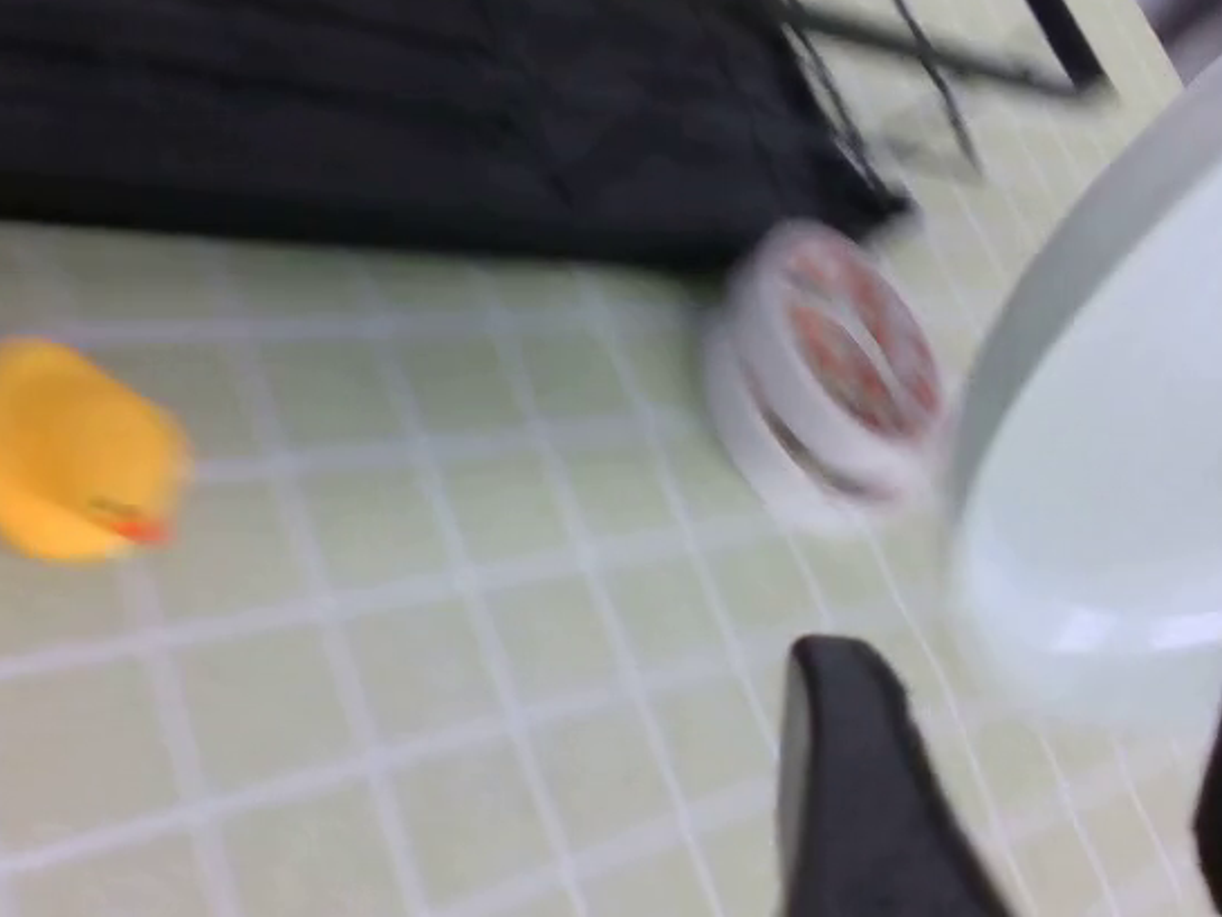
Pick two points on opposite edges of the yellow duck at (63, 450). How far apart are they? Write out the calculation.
Physical size ≈ 4.3 cm
Endpoints: (3, 540), (113, 376)
Size in pixels = √((113 - 3)² + (540 - 376)²) = 197 px
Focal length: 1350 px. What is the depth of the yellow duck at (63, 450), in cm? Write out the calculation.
Depth = focal length · physical size / size in pixels = 1350 · 4.3 / 197 = 29.5 cm
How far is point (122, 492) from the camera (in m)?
0.297
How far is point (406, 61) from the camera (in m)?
0.461
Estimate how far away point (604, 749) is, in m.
0.386
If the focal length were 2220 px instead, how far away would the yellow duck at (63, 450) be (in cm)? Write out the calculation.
Depth = focal length · physical size / size in pixels = 2220 · 4.3 / 197 = 48.5 cm
